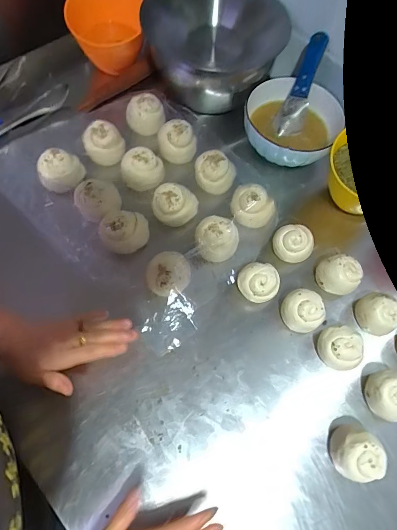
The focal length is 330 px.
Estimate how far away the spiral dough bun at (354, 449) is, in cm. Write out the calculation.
Opposite edges: (357, 426), (357, 482)
Actual size ≈ 7.1 cm
Size in pixels = 482 - 426 = 56 px
Distance = focal length * actual size / size in pixels = 330 * 7.1 / 56 = 41.8 cm
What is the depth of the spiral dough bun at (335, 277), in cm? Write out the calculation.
Opposite edges: (314, 274), (363, 274)
Actual size ≈ 7.8 cm
Size in pixels = 363 - 314 = 49 px
Distance = focal length * actual size / size in pixels = 330 * 7.8 / 49 = 52.5 cm
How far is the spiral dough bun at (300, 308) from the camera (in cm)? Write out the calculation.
Opposite edges: (279, 311), (325, 311)
Actual size ≈ 6.9 cm
Size in pixels = 325 - 279 = 46 px
Distance = focal length * actual size / size in pixels = 330 * 6.9 / 46 = 49.5 cm
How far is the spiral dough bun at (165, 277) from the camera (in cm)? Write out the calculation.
Opposite edges: (167, 251), (167, 297)
Actual size ≈ 7.0 cm
Size in pixels = 297 - 251 = 46 px
Distance = focal length * actual size / size in pixels = 330 * 7.0 / 46 = 50.2 cm
